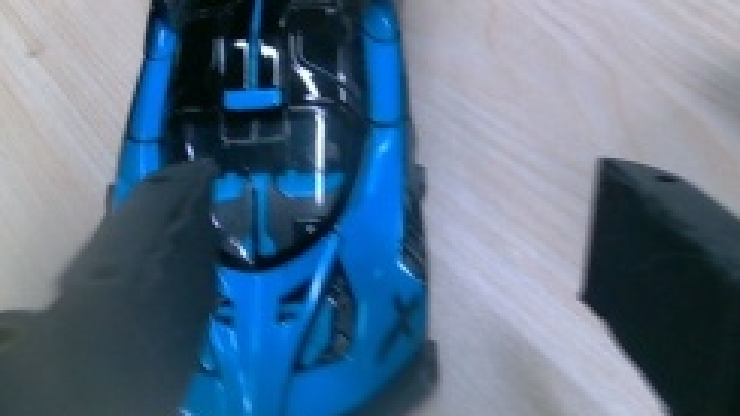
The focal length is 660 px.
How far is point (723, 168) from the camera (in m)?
0.154
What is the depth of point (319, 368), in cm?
12.1
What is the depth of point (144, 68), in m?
0.155
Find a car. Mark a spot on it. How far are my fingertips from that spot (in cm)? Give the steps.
Where the fingertips would meet: at (396, 201), depth: about 11.2 cm
Car: at (271, 86), depth: about 14.3 cm
Forward = object depth - fingertip depth = 14.3 - 11.2 = 3.1 cm
Right of the fingertips: about -2.5 cm
Down from the fingertips: about -2.3 cm
Total distance = sqrt(forward^2 + right^2 + down^2) = sqrt(3.1^2 + (-2.5)^2 + (-2.3)^2) = 4.6 cm
